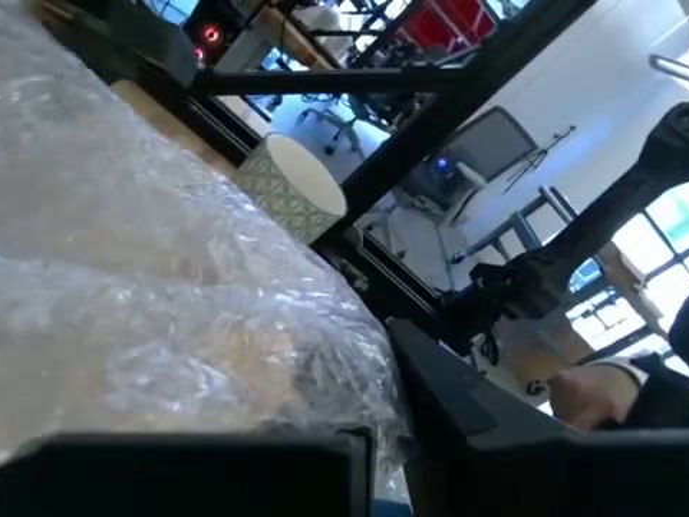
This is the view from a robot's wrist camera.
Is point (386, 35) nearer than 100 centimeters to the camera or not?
No

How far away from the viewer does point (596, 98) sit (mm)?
3808 millimeters

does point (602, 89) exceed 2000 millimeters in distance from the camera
Yes

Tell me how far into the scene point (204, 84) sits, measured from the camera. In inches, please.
18.8 inches

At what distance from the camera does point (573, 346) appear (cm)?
327.1 centimeters

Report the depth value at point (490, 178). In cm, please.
275.3 centimeters

